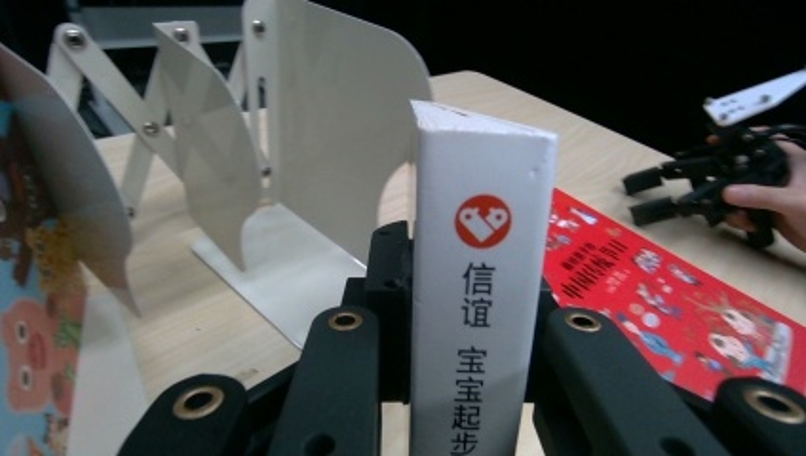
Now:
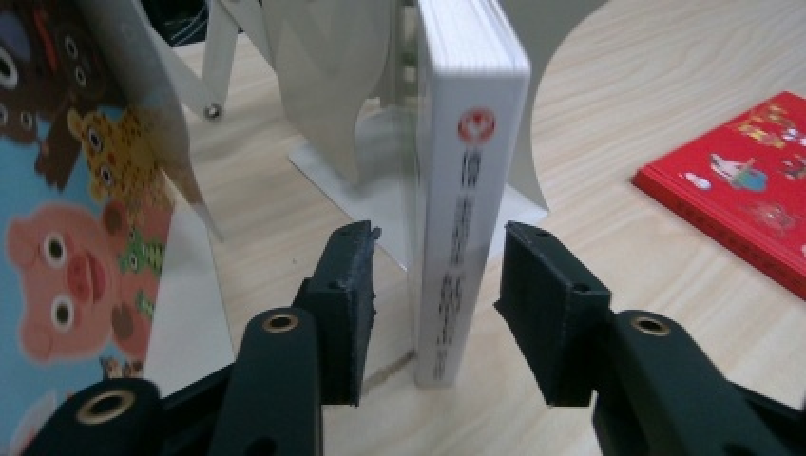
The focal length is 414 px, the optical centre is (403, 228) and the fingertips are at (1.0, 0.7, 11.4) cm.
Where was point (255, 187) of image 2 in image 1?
[161, 271]
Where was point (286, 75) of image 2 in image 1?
[192, 185]
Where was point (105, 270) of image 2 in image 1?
[47, 346]
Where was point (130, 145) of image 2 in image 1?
[60, 245]
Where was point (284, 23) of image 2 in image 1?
[192, 149]
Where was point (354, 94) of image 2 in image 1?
[246, 198]
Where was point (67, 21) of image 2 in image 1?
[28, 164]
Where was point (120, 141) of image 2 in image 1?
[55, 244]
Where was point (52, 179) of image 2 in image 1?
[19, 281]
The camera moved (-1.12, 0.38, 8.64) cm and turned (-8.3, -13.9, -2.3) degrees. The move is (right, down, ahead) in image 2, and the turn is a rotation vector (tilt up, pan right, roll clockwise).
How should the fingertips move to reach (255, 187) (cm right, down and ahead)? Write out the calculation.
Match in image 1: (161, 271)
Lens distortion: small
With the camera's turn undone = (161, 271) rotated by (8.3, 13.9, 2.3) degrees = (281, 202)
Shift in x = 281 − 255 = 26 px
Pixels from centre = 281 − 403 = -122 px
Depth = (focal length × move right − pixels from centre × move ahead) / shift = (414 × (-1.12) − (-122) × 8.64) / 26 = (-463.68 − (-1054.08)) / 26 = 590.4 / 26 = 22.7 cm
Right of the camera = (x − centre x) × depth / focal length = (255 − 403) × 22.7 / 414 = -8.1 cm
Down from the camera = (y − centre y) × depth / focal length = (187 − 228) × 22.7 / 414 = -2.2 cm
From the fingertips = (right, down, depth) − fingertips = (-8.1, -2.2, 22.7) − (1.0, 0.7, 11.4) = (-9.1, -2.9, 11.3) cm
Between the fingers? no
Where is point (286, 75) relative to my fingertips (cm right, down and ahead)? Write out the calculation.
Match in image 1: (192, 185)
Lens distortion: small
With the camera's turn undone = (192, 185) rotated by (8.3, 13.9, 2.3) degrees = (306, 123)
Shift in y = 123 − 75 = 48 px
Pixels from centre = 123 − 228 = -105 px
Depth = (focal length × move down − pixels from centre × move ahead) / shift = (414 × 0.38 − (-105) × 8.64) / 48 = (157.32 − (-907.2)) / 48 = 1064.52 / 48 = 22.2 cm
Right of the camera = (x − centre x) × depth / focal length = (286 − 403) × 22.2 / 414 = -6.3 cm
Down from the camera = (y − centre y) × depth / focal length = (75 − 228) × 22.2 / 414 = -8.2 cm
From the fingertips = (right, down, depth) − fingertips = (-6.3, -8.2, 22.2) − (1.0, 0.7, 11.4) = (-7.3, -8.9, 10.8) cm
Between the fingers? no
